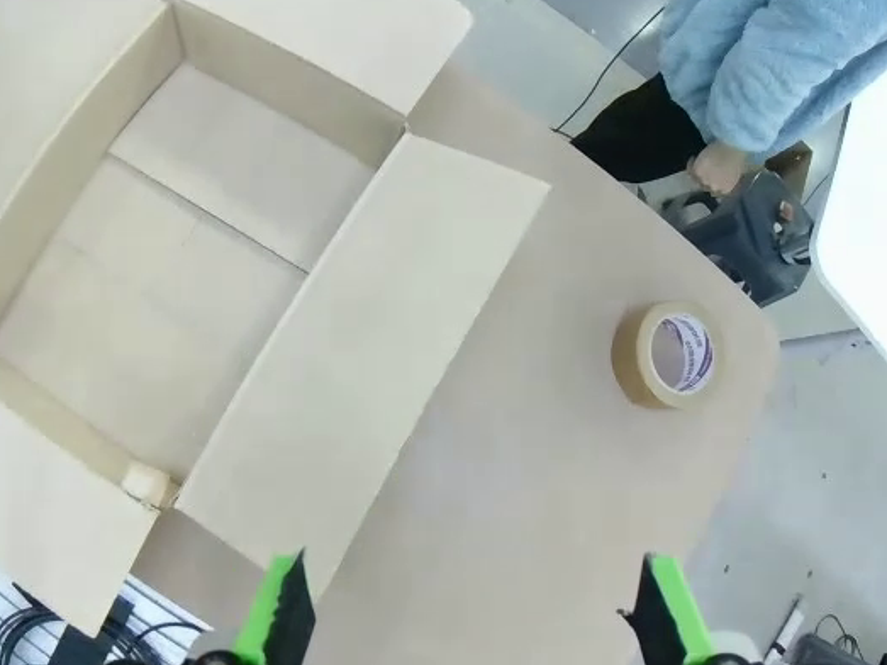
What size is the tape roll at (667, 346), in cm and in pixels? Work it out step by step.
Actual span: about 10.2 cm
Opposite edges: (667, 302), (667, 406)
Apparent span = 406 - 302 = 104 px
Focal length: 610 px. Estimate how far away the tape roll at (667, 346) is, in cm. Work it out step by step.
Distance from the camera = focal length * actual span / apparent span = 610 * 10.2 / 104 = 59.8 cm
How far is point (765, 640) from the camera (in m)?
1.723
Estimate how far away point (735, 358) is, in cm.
63.9
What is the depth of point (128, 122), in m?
0.491
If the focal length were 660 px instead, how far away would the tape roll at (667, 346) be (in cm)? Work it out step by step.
Distance from the camera = focal length * actual span / apparent span = 660 * 10.2 / 104 = 64.7 cm
